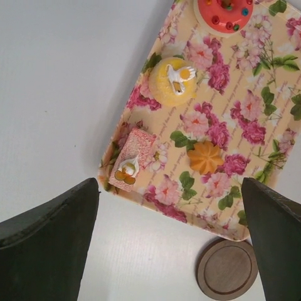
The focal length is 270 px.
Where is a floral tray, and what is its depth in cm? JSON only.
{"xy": [288, 81], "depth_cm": 35.0}
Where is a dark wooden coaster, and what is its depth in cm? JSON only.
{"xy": [227, 268], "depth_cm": 36.0}
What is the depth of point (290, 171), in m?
0.370
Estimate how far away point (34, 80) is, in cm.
28.8
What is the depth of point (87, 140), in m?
0.307
